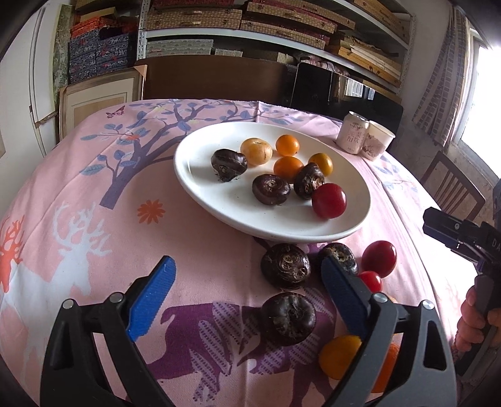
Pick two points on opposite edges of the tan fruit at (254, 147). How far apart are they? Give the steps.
Physical size ≈ 4.1 cm
Edge pixels: (248, 138), (265, 163)
Size in pixels = √((265 − 248)² + (163 − 138)²) = 30 px
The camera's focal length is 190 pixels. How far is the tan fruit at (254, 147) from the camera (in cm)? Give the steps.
Distance = focal length × physical size ÷ size in pixels = 190 × 4.1 ÷ 30 = 26.0 cm
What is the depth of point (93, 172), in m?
0.208
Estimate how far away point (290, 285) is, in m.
0.138
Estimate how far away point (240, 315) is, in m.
0.130
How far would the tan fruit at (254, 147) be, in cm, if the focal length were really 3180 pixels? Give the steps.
Distance = focal length × physical size ÷ size in pixels = 3180 × 4.1 ÷ 30 = 434.6 cm
